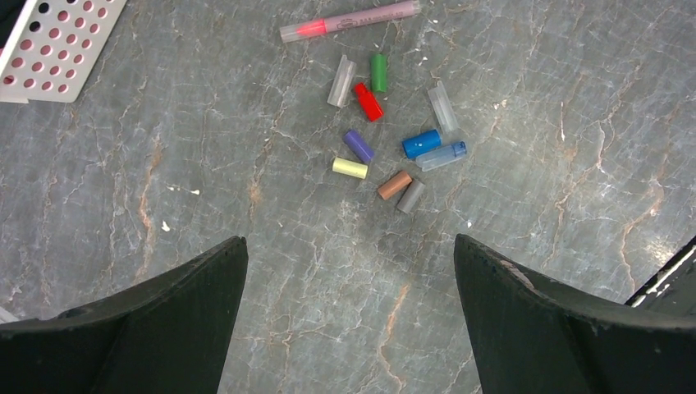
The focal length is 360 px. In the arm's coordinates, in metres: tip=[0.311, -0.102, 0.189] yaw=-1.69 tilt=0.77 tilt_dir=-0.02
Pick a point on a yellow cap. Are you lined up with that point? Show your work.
Yellow cap: pixel (346, 167)
Spot straight below the gripper: (369, 195)
Offset right in the image ≈ -0.019 m
Offset up in the image ≈ 0.025 m
Image right, in the arm's axes = (cos(yaw), sin(yaw)) = (cos(-1.69), sin(-1.69)) = (-0.119, -0.993)
Image up, in the arm's axes = (-sin(yaw), cos(yaw)) = (0.993, -0.119)
Move = offset right · image right + offset up · image up = -0.019 · (-0.119, -0.993) + 0.025 · (0.993, -0.119) = (0.027, 0.016) m
Goal = tip + move = (0.311, -0.102) + (0.027, 0.016) = (0.338, -0.086) m
Length of the move = √(0.027² + 0.016²) = 0.031 m
Lined up (within 0.02 m)? 0.031 ≥ 0.02, so no
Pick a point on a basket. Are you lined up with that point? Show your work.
Basket: pixel (64, 28)
Spot straight below the gripper: (369, 195)
Offset right in the image ≈ -0.231 m
Offset up in the image ≈ 0.136 m
Image right, in the arm's axes = (cos(yaw), sin(yaw)) = (cos(-1.69), sin(-1.69)) = (-0.119, -0.993)
Image up, in the arm's axes = (-sin(yaw), cos(yaw)) = (0.993, -0.119)
Move = offset right · image right + offset up · image up = -0.231 · (-0.119, -0.993) + 0.136 · (0.993, -0.119) = (0.163, 0.213) m
Goal = tip + move = (0.311, -0.102) + (0.163, 0.213) = (0.474, 0.111) m
Length of the move = √(0.163² + 0.213²) = 0.268 m
Lined up (within 0.02 m)? 0.268 ≥ 0.02, so no
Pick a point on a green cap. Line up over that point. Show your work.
Green cap: pixel (377, 61)
Spot straight below the gripper: (369, 195)
Offset right in the image ≈ 0.009 m
Offset up in the image ≈ 0.114 m
Image right, in the arm's axes = (cos(yaw), sin(yaw)) = (cos(-1.69), sin(-1.69)) = (-0.119, -0.993)
Image up, in the arm's axes = (-sin(yaw), cos(yaw)) = (0.993, -0.119)
Move = offset right · image right + offset up · image up = 0.009 · (-0.119, -0.993) + 0.114 · (0.993, -0.119) = (0.112, -0.023) m
Goal = tip + move = (0.311, -0.102) + (0.112, -0.023) = (0.423, -0.125) m
Length of the move = √(0.112² + (-0.023)²) = 0.114 m
Lined up to begin with (within 0.02 m)? 0.114 ≥ 0.02, so no
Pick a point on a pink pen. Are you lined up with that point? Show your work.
Pink pen: pixel (310, 29)
Spot straight below the gripper: (369, 195)
Offset right in the image ≈ -0.047 m
Offset up in the image ≈ 0.142 m
Image right, in the arm's axes = (cos(yaw), sin(yaw)) = (cos(-1.69), sin(-1.69)) = (-0.119, -0.993)
Image up, in the arm's axes = (-sin(yaw), cos(yaw)) = (0.993, -0.119)
Move = offset right · image right + offset up · image up = -0.047 · (-0.119, -0.993) + 0.142 · (0.993, -0.119) = (0.147, 0.030) m
Goal = tip + move = (0.311, -0.102) + (0.147, 0.030) = (0.458, -0.072) m
Length of the move = √(0.147² + 0.030²) = 0.150 m
Lined up (within 0.02 m)? 0.150 ≥ 0.02, so no
